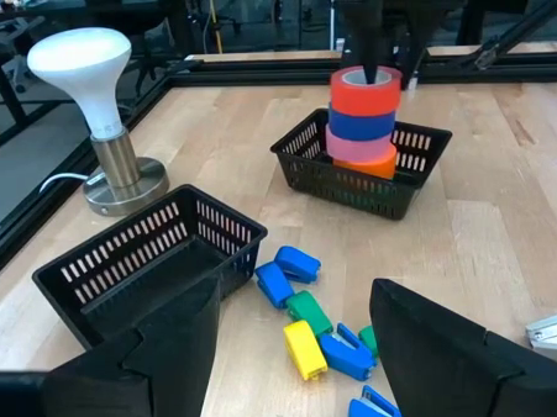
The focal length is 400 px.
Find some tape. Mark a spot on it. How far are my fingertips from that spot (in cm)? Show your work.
Where the fingertips would meet: at (293, 297), depth ≈ 11.0 cm
Tape: at (361, 99), depth ≈ 34.9 cm
Ahead = object depth - fingertip depth = 34.9 - 11.0 = 23.9 cm
Right of the fingertips ≈ 8.1 cm
Down from the fingertips ≈ -13.1 cm
Straight-line distance = √(ahead² + right² + down²) = √(23.9² + 8.1² + (-13.1)²) = 28.4 cm
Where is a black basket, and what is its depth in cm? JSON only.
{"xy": [381, 196], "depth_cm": 38.4}
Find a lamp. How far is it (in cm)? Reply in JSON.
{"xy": [78, 59], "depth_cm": 36.1}
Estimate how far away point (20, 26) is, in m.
3.495
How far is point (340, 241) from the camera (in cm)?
38.5
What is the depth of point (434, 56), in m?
0.690
